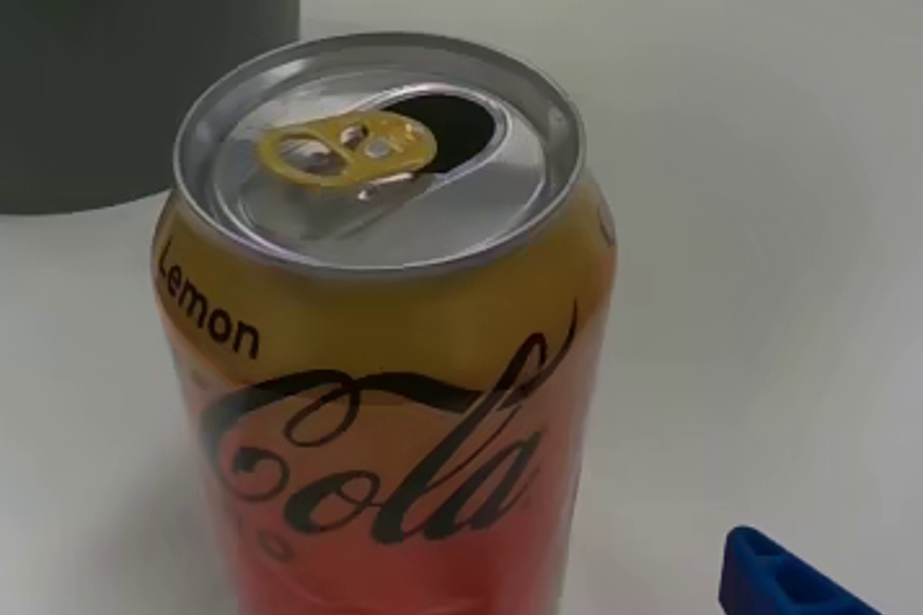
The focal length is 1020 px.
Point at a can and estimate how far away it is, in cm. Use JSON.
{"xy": [386, 326], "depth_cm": 12.0}
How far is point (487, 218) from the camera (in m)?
0.125
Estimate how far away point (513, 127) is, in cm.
13.9
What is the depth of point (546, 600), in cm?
18.6
